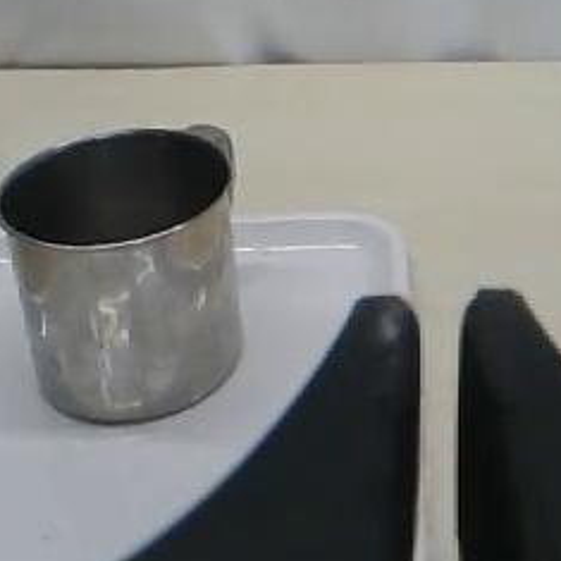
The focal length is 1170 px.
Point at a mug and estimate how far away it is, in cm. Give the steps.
Position in the image: (118, 218)
Edges: (110, 133), (129, 422)
Size in the image = sqrt((129 - 110)^2 + (422 - 133)^2) = 290 px
Physical size ≈ 11.1 cm
Depth = focal length * physical size / size in the image = 1170 * 11.1 / 290 = 44.8 cm
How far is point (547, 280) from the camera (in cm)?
51.4
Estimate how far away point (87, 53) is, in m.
0.72
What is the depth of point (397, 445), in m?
0.09
